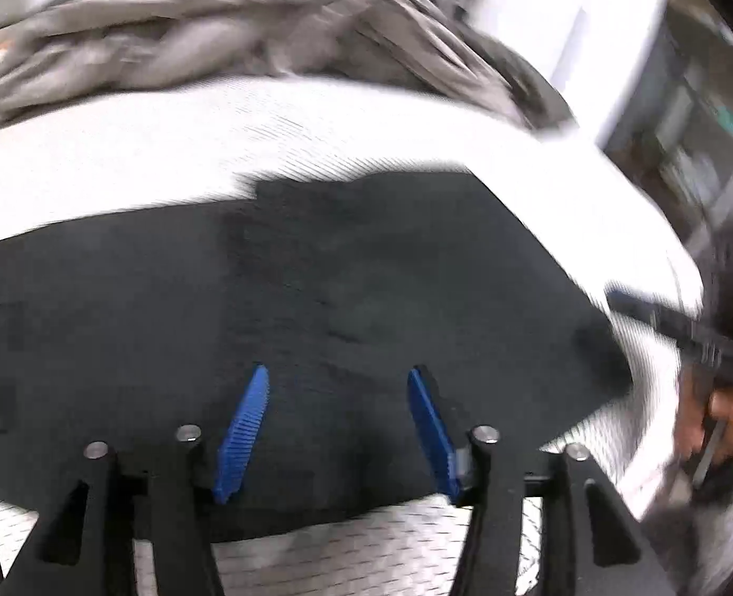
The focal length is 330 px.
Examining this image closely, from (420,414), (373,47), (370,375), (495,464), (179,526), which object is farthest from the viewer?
(373,47)

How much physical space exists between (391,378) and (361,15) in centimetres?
63.6

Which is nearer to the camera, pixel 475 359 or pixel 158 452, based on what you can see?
pixel 158 452

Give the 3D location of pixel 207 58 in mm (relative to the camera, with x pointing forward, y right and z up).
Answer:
(382, -252, 392)

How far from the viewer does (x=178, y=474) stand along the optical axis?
6.1cm

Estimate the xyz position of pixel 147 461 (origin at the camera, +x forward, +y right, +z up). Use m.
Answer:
(0.063, -0.055, -0.043)

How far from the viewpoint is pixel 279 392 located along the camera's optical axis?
15.9 centimetres

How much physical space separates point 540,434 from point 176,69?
25.17 inches

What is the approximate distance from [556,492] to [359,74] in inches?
29.71

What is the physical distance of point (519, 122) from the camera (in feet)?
2.40

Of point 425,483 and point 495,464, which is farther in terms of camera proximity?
point 425,483

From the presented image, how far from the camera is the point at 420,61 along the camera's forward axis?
0.57 metres

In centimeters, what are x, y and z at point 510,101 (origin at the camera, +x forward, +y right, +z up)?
(70.4, 39.7, 51.9)

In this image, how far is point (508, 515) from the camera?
2.17 inches

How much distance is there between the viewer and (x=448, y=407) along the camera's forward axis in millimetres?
97

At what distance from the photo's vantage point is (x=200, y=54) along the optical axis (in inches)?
14.53

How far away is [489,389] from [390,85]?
27.63 inches

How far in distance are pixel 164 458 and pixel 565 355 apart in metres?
0.25

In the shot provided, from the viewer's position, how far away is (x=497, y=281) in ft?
0.82

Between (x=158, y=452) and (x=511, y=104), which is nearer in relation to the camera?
(x=158, y=452)

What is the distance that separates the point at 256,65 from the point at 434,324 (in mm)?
558

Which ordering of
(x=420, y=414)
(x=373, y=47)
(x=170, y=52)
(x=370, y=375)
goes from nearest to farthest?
(x=420, y=414)
(x=370, y=375)
(x=170, y=52)
(x=373, y=47)

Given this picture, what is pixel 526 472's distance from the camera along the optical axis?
0.228 ft
